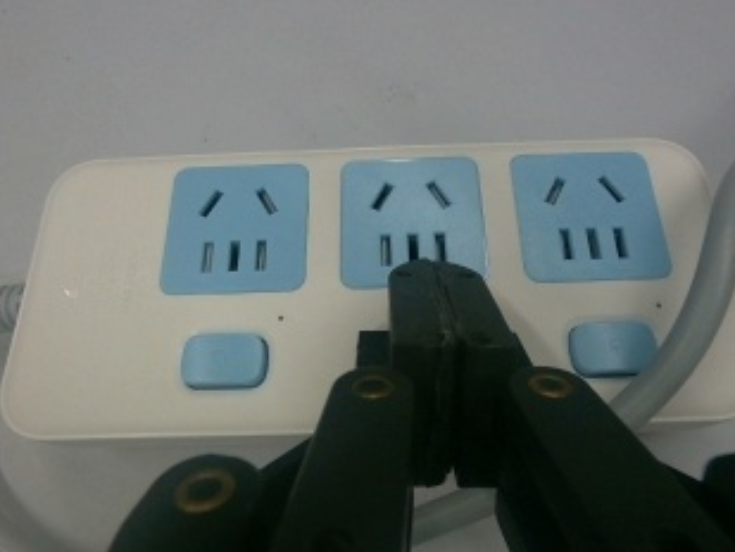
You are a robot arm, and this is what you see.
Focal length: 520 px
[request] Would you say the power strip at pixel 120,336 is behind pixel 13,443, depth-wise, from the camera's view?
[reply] no
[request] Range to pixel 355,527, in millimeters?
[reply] 50 millimeters
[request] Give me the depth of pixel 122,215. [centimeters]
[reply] 12.7 centimeters
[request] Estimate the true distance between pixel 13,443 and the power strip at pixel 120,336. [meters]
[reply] 0.053 meters
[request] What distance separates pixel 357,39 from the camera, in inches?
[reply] 7.2 inches
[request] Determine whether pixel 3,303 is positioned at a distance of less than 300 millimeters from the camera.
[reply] yes
